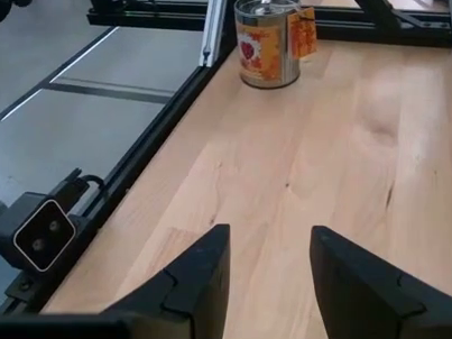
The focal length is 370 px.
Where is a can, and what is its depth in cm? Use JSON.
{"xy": [266, 8], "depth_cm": 40.3}
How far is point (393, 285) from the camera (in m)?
0.068
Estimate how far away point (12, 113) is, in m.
1.956
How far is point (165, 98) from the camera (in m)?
1.907
